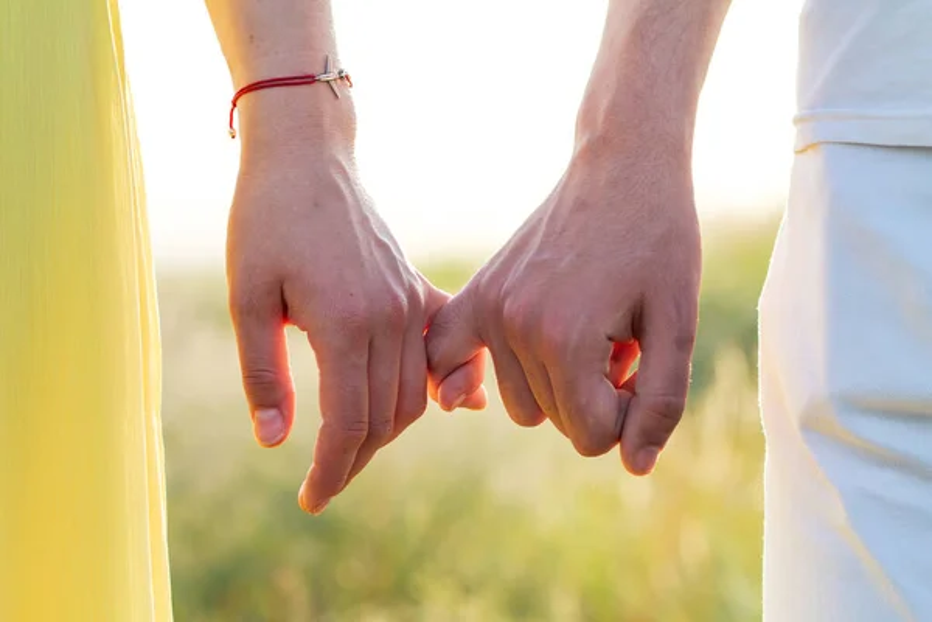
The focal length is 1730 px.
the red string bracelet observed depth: 31.0in.
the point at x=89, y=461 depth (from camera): 27.3in.
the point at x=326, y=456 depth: 31.0in.
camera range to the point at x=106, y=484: 27.3in.
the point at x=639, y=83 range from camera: 29.8in.
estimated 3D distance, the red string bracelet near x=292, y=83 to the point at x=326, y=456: 6.7in.
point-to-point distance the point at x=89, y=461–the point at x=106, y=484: 0.5in.
